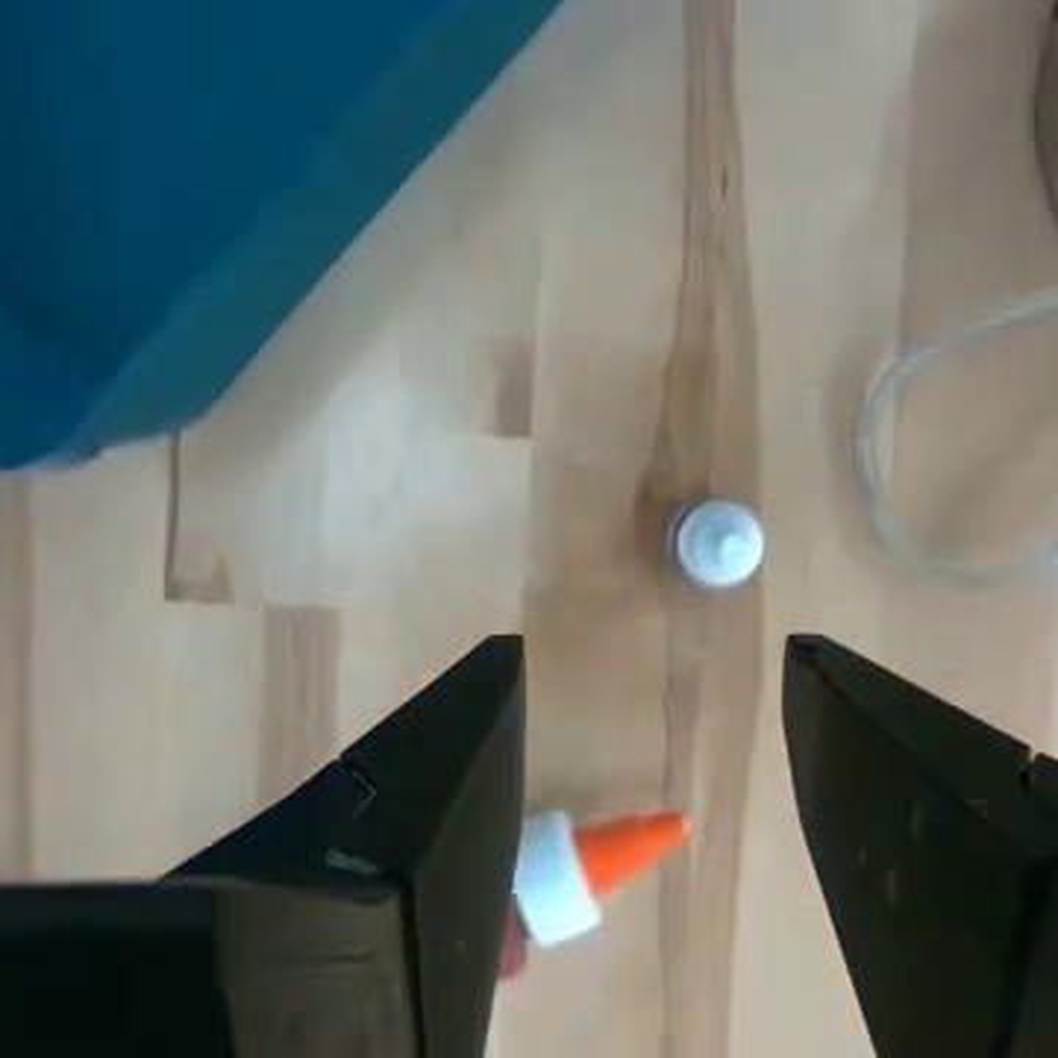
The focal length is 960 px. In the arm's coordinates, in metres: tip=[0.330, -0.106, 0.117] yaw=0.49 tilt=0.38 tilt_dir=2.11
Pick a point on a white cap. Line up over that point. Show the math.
White cap: at (715, 533)
Spot straight below the gripper: (637, 611)
Gap right in the picture ≈ 0.014 m
Gap up in the picture ≈ 0.018 m
Picture right, in the arm's axes = (cos(yaw), sin(yaw)) = (cos(0.49), sin(0.49)) = (0.882, 0.471)
Picture up, in the arm's axes = (-sin(yaw), cos(yaw)) = (-0.471, 0.882)
Move = gap right × picture right + gap up × picture up = 0.014 × (0.882, 0.471) + 0.018 × (-0.471, 0.882) = (0.004, 0.022) m
New position = tip + move = (0.330, -0.106) + (0.004, 0.022) = (0.334, -0.084) m
Distance to move = √(0.004² + 0.022²) = 0.022 m
Lined up already (within 0.02 m)? 0.022 ≥ 0.02, so no
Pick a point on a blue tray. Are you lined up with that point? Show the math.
Blue tray: at (36, 263)
Spot straight below the gripper: (637, 611)
Gap right in the picture ≈ -0.145 m
Gap up in the picture ≈ 0.084 m
Picture right, in the arm's axes = (cos(yaw), sin(yaw)) = (cos(0.49), sin(0.49)) = (0.882, 0.471)
Picture up, in the arm's axes = (-sin(yaw), cos(yaw)) = (-0.471, 0.882)
Move = gap right × picture right + gap up × picture up = -0.145 × (0.882, 0.471) + 0.084 × (-0.471, 0.882) = (-0.167, 0.006) m
New position = tip + move = (0.330, -0.106) + (-0.167, 0.006) = (0.163, -0.100) m
Distance to move = √((-0.167)² + 0.006²) = 0.167 m
Lined up (within 0.02 m)? 0.167 ≥ 0.02, so no
